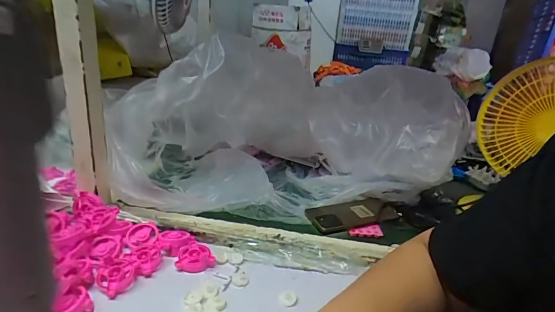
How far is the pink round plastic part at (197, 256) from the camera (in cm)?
51.5
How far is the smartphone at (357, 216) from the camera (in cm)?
65.3
